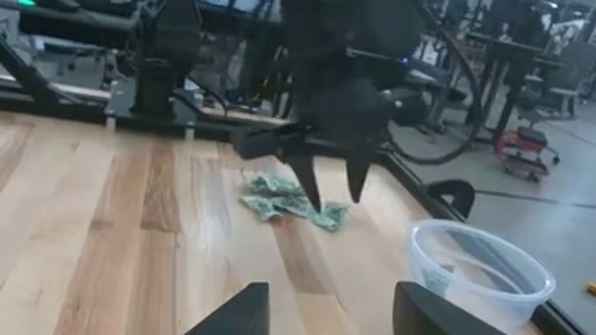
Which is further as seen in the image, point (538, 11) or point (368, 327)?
point (538, 11)

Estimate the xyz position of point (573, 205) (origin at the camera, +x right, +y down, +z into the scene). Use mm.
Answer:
(1999, 283, 3721)

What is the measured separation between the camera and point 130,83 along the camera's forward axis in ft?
2.471

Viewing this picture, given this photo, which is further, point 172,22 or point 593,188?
point 593,188

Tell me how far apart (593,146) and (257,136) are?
5265mm

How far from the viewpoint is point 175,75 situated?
2.302ft

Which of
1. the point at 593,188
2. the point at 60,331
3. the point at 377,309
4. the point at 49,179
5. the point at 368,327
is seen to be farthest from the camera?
the point at 593,188

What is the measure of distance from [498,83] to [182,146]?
4.462 m

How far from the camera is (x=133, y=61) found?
0.683 m

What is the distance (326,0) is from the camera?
400mm

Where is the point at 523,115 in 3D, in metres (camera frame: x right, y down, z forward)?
(2.037, -0.466, 4.708)

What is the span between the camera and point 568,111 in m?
4.737

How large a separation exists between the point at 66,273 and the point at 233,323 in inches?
13.39

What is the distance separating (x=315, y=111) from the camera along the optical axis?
0.436m

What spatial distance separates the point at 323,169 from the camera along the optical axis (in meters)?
0.720

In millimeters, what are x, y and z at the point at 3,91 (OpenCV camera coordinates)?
(-393, -101, 675)

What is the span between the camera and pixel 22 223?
1.383 ft

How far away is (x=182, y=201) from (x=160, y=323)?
0.655ft

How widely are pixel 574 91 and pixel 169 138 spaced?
484.8cm

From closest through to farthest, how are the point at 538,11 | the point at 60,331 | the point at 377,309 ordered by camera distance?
the point at 60,331
the point at 377,309
the point at 538,11

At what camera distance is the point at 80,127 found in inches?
26.06

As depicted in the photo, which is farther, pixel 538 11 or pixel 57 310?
pixel 538 11

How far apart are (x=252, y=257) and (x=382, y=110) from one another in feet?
0.565
